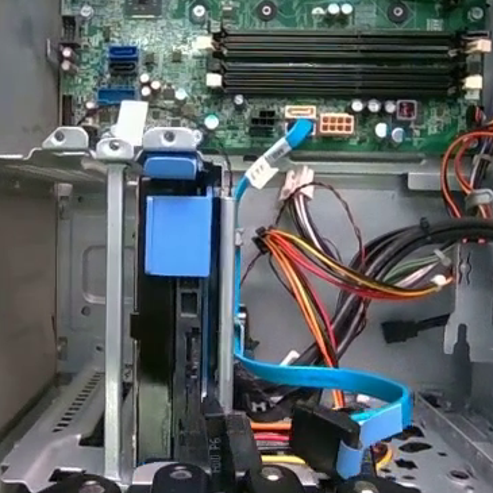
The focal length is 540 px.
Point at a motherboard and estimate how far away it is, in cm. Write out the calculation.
Location: (245, 15)
Endpoints: (64, 27), (486, 27)
Span in the image = 486 - 64 = 422 px
True span ≈ 24.0 cm
Distance from the camera = focal length * true span / span in the image = 540 * 24.0 / 422 = 30.7 cm
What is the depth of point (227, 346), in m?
0.19
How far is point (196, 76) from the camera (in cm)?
31.0
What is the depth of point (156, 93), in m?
0.31
